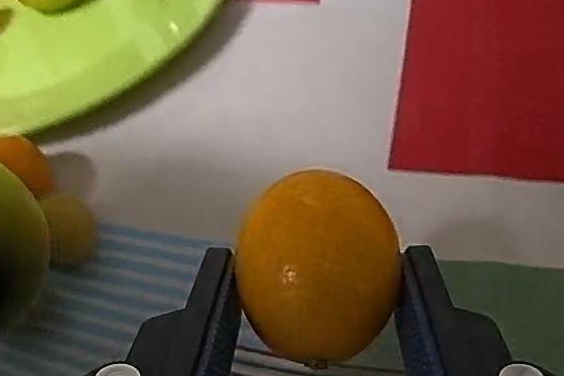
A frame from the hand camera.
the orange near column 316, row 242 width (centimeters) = 3.0
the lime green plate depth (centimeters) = 28.2
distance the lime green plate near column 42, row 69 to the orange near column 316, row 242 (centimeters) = 23.0
